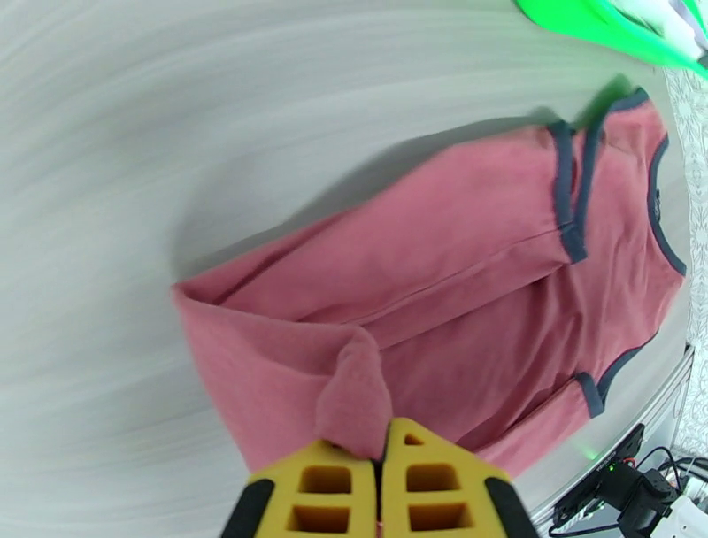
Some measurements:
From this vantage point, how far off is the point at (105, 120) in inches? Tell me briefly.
The scene depth at the point at (105, 120) is 6.2 inches.
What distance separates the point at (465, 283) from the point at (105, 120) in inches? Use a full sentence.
The point at (105, 120) lies at a distance from the point at (465, 283) of about 9.8 inches.
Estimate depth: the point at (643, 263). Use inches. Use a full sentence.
The range from the camera to the point at (643, 263) is 12.6 inches.
